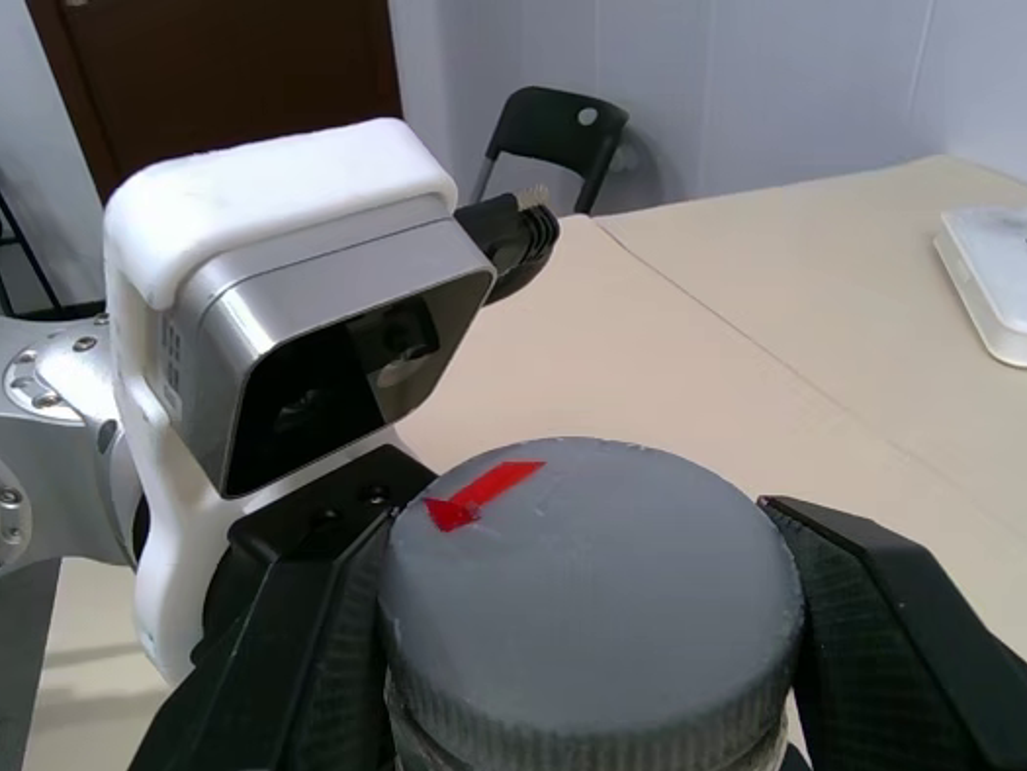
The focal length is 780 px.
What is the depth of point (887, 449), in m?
0.375
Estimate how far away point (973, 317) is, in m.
0.467
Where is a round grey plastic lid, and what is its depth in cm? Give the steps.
Pixel: (591, 636)
Opposite edges: (382, 616), (801, 616)
Apparent span = 801 - 382 = 419 px
True span: about 4.4 cm
Distance = focal length * true span / apparent span = 780 * 4.4 / 419 = 8.2 cm
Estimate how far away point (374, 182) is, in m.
0.102
